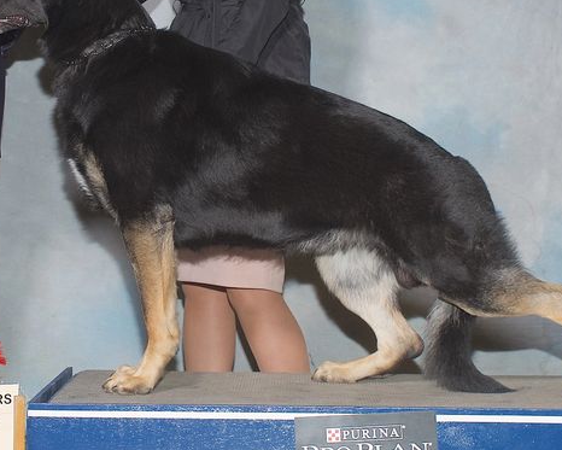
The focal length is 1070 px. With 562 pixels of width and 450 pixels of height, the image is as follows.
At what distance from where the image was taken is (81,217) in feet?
16.3

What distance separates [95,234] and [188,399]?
1.86 m

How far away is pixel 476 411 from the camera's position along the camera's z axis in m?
3.09

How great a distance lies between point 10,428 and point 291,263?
2224 millimetres

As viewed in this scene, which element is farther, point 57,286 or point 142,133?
point 57,286

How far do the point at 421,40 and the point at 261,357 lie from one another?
1.72 meters

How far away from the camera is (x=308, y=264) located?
502 cm

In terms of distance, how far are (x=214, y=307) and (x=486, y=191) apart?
1.33 meters

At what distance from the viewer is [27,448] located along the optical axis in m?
3.04

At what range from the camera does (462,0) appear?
4964 millimetres

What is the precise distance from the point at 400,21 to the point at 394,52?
147 millimetres

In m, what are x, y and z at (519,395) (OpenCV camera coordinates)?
(0.73, 0.52, 3.45)

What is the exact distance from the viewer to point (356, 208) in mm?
3409

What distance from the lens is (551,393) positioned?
3.49m

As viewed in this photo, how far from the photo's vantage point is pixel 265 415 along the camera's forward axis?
306 centimetres

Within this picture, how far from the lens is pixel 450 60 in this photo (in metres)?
4.99

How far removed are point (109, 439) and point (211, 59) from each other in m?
1.28

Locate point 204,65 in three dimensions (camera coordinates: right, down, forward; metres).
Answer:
(-0.25, -0.53, 3.52)

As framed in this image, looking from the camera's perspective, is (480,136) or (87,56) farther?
(480,136)

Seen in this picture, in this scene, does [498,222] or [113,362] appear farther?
[113,362]

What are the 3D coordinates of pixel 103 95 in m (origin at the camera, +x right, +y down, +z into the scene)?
(-0.59, -0.42, 3.48)
